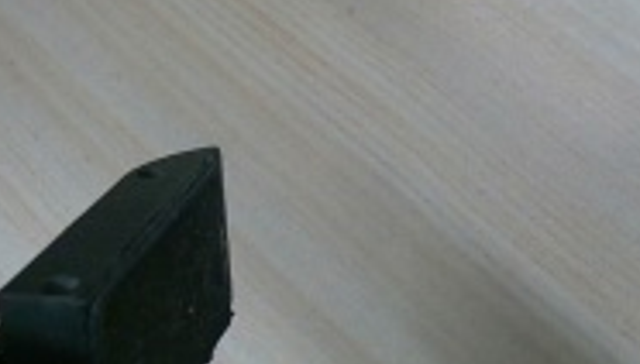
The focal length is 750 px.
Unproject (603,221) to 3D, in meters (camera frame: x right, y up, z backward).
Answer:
(0.059, -0.008, -0.149)

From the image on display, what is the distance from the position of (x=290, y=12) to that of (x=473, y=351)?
0.295 ft

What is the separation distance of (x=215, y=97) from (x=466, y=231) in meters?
0.067

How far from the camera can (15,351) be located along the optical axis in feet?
0.230

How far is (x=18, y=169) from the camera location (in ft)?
0.615

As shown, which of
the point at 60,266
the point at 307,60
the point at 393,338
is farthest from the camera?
the point at 307,60

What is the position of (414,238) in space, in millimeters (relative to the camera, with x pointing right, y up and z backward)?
(20, -12, -159)

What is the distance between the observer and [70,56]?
193mm

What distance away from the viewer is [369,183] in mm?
165

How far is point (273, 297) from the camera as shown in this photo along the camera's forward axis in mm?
163

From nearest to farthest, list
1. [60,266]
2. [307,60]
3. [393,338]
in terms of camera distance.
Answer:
[60,266], [393,338], [307,60]

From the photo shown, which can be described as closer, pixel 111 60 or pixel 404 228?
pixel 404 228

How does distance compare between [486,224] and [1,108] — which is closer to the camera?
[486,224]

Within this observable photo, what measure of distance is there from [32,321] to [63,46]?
139 mm

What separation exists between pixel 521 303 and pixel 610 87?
0.051m

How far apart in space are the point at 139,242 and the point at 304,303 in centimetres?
8.7

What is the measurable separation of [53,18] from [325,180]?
84mm

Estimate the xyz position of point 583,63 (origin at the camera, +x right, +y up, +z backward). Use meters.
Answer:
(0.059, 0.026, -0.159)

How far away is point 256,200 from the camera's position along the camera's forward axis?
17.0 centimetres

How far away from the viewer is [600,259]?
0.148 m

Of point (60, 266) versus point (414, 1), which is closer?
point (60, 266)

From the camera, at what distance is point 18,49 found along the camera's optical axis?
197 millimetres

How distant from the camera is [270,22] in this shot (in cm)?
18.2
